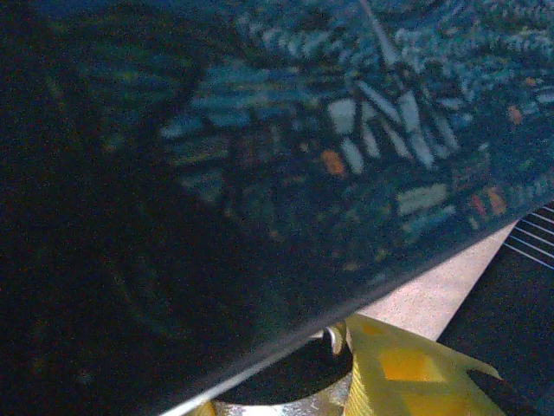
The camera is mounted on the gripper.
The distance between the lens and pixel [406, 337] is 7.5 cm.
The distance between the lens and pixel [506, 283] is 63.3 cm.
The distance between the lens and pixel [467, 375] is 6.0 cm.
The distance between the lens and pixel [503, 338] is 61.7 cm.
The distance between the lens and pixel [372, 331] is 7.8 cm.
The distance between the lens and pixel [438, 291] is 52.0 cm.
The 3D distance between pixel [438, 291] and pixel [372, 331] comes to 50.8 cm.
